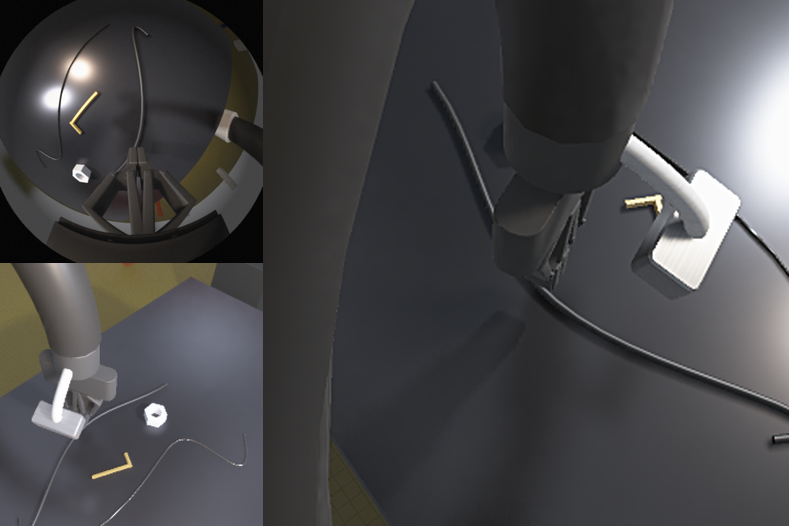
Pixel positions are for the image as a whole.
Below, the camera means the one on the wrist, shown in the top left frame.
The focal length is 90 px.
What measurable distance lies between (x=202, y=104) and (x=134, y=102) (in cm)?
13.2

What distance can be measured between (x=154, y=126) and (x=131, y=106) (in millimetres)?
48

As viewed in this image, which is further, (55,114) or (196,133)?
(196,133)

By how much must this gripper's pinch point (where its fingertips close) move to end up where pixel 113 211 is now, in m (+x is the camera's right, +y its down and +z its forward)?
(-0.087, 0.329, 0.157)

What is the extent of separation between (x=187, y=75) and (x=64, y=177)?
0.390m

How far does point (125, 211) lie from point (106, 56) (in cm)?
49.0

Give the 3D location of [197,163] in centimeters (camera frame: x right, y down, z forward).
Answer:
(110.2, 53.7, 112.2)

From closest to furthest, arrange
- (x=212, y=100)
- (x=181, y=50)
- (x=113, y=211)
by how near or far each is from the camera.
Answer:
(x=181, y=50)
(x=212, y=100)
(x=113, y=211)

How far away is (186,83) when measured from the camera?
4.43 inches

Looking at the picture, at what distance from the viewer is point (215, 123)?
13.9 centimetres

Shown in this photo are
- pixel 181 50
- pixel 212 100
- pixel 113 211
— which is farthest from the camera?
pixel 113 211

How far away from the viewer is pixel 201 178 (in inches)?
52.11

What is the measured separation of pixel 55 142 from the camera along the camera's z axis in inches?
5.72

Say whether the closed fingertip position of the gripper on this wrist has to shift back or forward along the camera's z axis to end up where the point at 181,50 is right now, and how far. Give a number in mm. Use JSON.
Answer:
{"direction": "back", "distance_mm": 31}

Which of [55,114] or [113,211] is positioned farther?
[113,211]

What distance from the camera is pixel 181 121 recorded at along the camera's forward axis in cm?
13.7

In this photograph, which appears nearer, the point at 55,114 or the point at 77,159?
the point at 55,114

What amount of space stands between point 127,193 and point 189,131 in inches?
8.78

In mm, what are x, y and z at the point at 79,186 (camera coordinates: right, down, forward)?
(-159, 169, 201)

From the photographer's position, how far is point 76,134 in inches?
5.51

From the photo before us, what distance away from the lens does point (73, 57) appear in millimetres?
89

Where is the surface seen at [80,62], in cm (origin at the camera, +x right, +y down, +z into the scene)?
(-8.3, -11.2, 9.5)

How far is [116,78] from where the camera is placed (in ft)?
0.362

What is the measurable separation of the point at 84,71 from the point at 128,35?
0.095 meters

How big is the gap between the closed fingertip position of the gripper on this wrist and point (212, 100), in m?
0.189

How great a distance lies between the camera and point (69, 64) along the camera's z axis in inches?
3.66

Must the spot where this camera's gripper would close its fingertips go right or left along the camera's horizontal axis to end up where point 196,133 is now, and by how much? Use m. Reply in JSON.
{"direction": "right", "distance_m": 0.126}
